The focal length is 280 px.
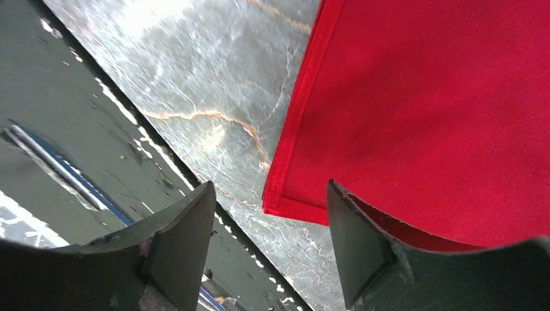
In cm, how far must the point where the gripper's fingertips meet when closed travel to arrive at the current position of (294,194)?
3.6

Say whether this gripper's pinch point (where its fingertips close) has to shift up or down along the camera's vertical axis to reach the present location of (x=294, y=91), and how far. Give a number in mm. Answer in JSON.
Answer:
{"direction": "up", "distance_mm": 51}

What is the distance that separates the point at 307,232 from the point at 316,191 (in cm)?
3.7

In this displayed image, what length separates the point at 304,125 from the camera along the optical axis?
0.158 meters

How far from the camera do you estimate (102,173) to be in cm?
18.0

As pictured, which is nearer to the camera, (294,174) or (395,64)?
(395,64)

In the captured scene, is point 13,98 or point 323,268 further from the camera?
point 323,268

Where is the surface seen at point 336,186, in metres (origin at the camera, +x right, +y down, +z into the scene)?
(0.030, 0.014, 0.136)

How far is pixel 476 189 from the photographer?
0.172m

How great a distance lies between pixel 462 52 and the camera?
5.28 inches

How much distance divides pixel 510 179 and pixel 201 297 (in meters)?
0.238

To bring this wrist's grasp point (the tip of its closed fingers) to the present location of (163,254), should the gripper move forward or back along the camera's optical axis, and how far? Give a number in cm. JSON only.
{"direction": "back", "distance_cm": 7.4}

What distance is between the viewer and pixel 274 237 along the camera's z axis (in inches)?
7.97

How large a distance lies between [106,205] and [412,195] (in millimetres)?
204

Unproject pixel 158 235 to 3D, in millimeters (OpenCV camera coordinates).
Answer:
(-33, 22, 79)

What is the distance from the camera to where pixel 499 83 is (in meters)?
0.140

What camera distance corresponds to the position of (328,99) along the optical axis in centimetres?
14.9

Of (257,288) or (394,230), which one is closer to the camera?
(394,230)

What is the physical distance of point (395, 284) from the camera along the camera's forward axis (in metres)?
0.064

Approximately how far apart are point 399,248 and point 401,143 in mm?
109

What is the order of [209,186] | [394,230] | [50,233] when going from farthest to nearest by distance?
[50,233]
[209,186]
[394,230]

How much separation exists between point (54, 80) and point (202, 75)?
8.1cm

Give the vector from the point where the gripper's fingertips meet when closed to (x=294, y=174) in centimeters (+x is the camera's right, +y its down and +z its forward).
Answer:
(1.4, -0.6, 2.4)

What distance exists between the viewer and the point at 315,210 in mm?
186

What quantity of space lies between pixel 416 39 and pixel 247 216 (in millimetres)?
143

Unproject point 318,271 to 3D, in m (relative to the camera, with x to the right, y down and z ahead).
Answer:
(0.035, 0.090, 0.218)

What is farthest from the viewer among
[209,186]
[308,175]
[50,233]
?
[50,233]
